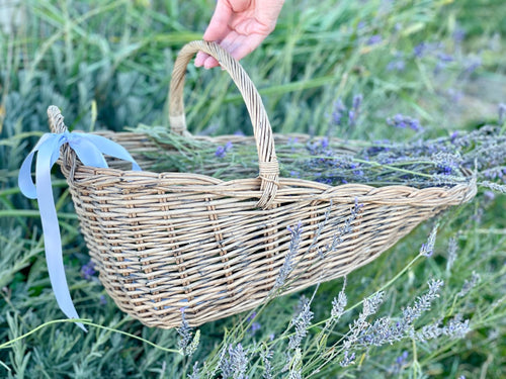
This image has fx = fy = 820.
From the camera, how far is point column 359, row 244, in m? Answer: 1.079 m
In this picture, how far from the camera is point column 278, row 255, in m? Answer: 1.027 m
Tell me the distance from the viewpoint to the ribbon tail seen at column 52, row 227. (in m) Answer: 0.998 m
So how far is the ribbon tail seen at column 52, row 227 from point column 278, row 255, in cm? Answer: 28.1 cm
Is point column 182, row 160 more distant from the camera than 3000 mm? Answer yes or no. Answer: no
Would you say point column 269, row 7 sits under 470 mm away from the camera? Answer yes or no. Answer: no
